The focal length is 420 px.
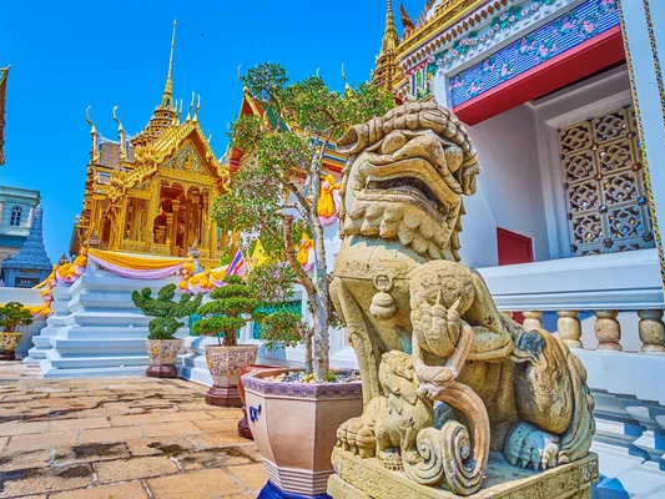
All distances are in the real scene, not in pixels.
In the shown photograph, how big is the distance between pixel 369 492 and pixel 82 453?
2.40 m

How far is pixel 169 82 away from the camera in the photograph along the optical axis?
624 inches

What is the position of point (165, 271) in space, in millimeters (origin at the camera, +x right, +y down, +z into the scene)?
(-3450, 450, 8606)

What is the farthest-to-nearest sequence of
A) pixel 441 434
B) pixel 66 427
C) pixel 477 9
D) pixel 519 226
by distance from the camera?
pixel 519 226
pixel 477 9
pixel 66 427
pixel 441 434

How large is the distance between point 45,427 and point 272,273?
7.64 feet

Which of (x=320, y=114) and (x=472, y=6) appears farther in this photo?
(x=472, y=6)

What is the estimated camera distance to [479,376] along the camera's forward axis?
1235mm

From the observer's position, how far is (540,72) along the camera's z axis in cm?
378

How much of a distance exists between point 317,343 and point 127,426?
2.17 meters

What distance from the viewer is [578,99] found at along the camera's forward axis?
508cm

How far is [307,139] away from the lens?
3.00 m

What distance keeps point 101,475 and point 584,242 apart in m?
5.04

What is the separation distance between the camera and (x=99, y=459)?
259 cm

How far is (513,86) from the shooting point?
13.0 ft

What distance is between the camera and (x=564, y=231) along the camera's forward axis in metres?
5.04

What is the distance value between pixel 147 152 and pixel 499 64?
1034 centimetres

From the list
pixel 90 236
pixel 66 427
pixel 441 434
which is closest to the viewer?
pixel 441 434

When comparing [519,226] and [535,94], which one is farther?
[519,226]

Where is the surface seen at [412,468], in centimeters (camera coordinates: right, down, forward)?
(20, 56, 108)

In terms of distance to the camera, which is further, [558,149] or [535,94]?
[558,149]

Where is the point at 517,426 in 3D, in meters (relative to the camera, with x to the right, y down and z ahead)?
(0.55, 0.53, 1.27)

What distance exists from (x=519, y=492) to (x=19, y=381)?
7469 millimetres

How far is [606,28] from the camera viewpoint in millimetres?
3312
